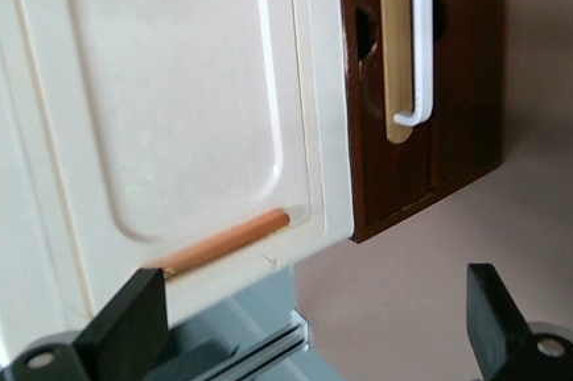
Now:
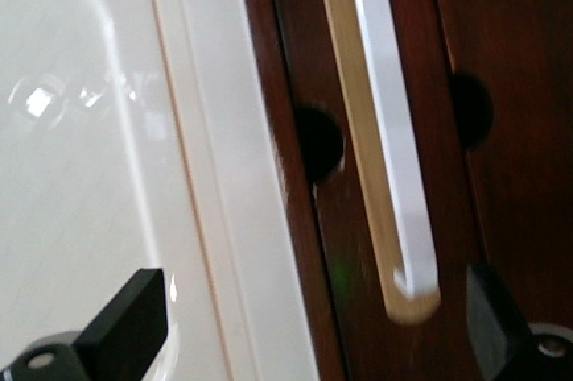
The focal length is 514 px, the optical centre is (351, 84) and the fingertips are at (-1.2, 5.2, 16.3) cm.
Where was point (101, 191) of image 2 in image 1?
[244, 59]
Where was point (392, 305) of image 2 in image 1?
[391, 132]
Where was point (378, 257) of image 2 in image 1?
[387, 105]
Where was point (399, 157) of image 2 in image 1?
[425, 48]
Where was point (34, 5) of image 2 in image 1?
out of view
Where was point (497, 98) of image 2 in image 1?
[450, 13]
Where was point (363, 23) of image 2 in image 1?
out of view
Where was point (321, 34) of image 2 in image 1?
out of view
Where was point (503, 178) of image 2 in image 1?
[447, 61]
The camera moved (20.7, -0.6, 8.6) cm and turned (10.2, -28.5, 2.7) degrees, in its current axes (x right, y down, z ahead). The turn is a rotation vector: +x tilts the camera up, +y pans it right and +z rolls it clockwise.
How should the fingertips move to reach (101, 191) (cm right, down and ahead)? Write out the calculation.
In image 1: (244, 59)
Lens distortion: small
Corrected for the turn = (244, 59) rotated by (-10.2, 28.5, -2.7) degrees = (508, 152)
Parallax in x = 508 - 101 = 407 px
Pixels from centre = 508 - 351 = 157 px
Depth = (focal length · move right - pixels from centre · move ahead) / parallax = (514 · 20.7 - 157 · 8.6) / 407 = (10639.8 - 1350.2) / 407 = 9289.6 / 407 = 22.8 cm
Right of the camera = (x - centre x) · depth / focal length = (101 - 351) · 22.8 / 514 = -11.1 cm
Down from the camera = (y - centre y) · depth / focal length = (191 - 84) · 22.8 / 514 = 4.7 cm
Offset = (right, down, depth) - fingertips = (-11.1, 4.7, 22.8) - (-1.2, 5.2, 16.3) = (-9.9, -0.5, 6.5) cm
Is that point where the fingertips would close? no
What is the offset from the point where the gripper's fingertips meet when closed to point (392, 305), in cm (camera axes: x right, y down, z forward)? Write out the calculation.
In image 1: (391, 132)
Lens distortion: small
Corrected for the turn = (391, 132) rotated by (-10.2, 28.5, -2.7) degrees = (698, 238)
Parallax in x = 698 - 392 = 306 px
Pixels from centre = 698 - 351 = 347 px
Depth = (focal length · move right - pixels from centre · move ahead) / parallax = (514 · 20.7 - 347 · 8.6) / 306 = (10639.8 - 2984.2) / 306 = 7655.6 / 306 = 25.0 cm
Right of the camera = (x - centre x) · depth / focal length = (392 - 351) · 25.0 / 514 = 2.0 cm
Down from the camera = (y - centre y) · depth / focal length = (305 - 84) · 25.0 / 514 = 10.7 cm
Offset = (right, down, depth) - fingertips = (2.0, 10.7, 25.0) - (-1.2, 5.2, 16.3) = (3.2, 5.5, 8.7) cm
Is that point where the fingertips would close? no
